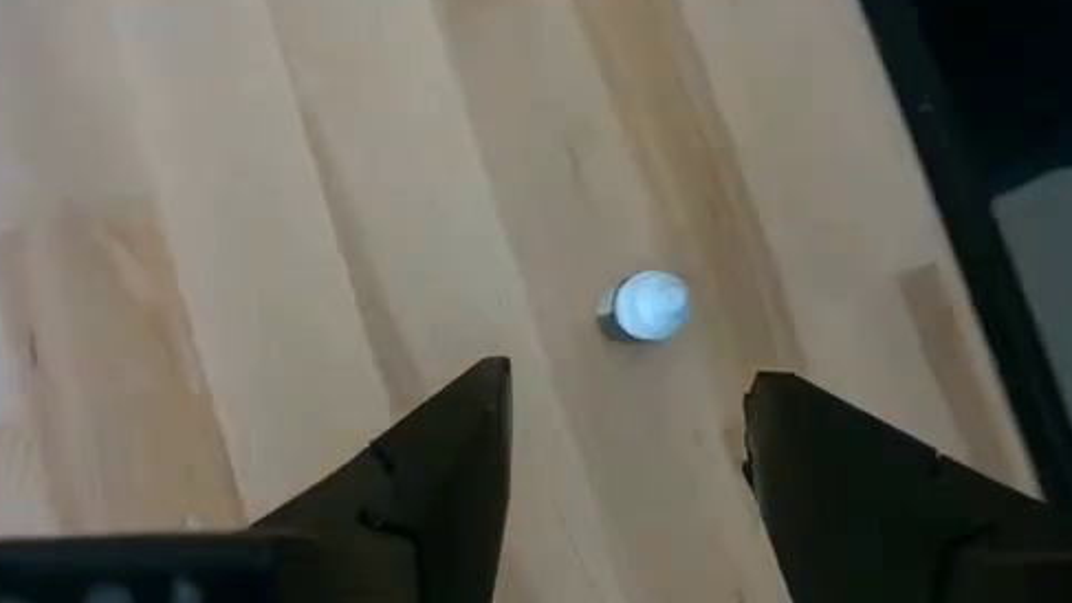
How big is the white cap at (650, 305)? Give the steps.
Real span ≈ 1.8 cm
Endpoints: (615, 305), (687, 305)
Apparent span = 687 − 615 = 72 px
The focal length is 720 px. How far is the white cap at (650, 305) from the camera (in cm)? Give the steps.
Distance from the camera = focal length × real span / apparent span = 720 × 1.8 / 72 = 18.0 cm
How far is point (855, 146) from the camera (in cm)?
23.5
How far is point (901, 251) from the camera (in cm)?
23.2
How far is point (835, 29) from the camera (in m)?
0.240
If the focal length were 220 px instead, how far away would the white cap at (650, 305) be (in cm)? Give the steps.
Distance from the camera = focal length × real span / apparent span = 220 × 1.8 / 72 = 5.5 cm
